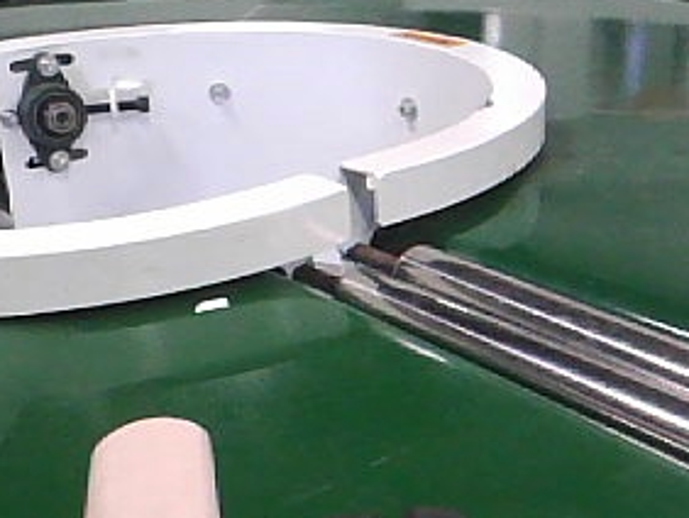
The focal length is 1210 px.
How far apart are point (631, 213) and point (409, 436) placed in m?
0.30

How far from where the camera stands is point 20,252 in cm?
59.8

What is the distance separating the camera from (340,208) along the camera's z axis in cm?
66.5

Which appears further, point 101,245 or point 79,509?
point 101,245

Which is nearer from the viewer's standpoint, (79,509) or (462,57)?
(79,509)

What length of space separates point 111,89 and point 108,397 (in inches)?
25.31

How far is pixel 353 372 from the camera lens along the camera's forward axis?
0.54 meters

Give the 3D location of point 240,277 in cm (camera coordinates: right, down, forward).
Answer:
(-5.6, 1.0, 65.1)

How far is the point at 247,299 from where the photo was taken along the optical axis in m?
0.62

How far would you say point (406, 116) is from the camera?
3.476ft

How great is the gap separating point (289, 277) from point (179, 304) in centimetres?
6.4

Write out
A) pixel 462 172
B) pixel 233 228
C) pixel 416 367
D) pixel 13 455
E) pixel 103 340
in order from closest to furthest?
pixel 13 455
pixel 416 367
pixel 103 340
pixel 233 228
pixel 462 172

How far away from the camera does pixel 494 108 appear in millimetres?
818

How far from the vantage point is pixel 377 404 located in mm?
513

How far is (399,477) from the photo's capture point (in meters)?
0.46

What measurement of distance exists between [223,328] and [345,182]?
0.454ft

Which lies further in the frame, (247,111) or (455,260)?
(247,111)

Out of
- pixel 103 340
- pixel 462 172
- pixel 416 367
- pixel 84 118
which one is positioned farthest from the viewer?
pixel 84 118

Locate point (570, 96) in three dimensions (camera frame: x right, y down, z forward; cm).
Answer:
(19.2, -13.8, 102.1)

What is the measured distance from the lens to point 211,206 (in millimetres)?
647

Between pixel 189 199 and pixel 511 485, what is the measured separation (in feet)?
2.46

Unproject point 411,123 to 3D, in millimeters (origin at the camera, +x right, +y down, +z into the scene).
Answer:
(60, -119, 1059)

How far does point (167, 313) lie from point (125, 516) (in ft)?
0.91
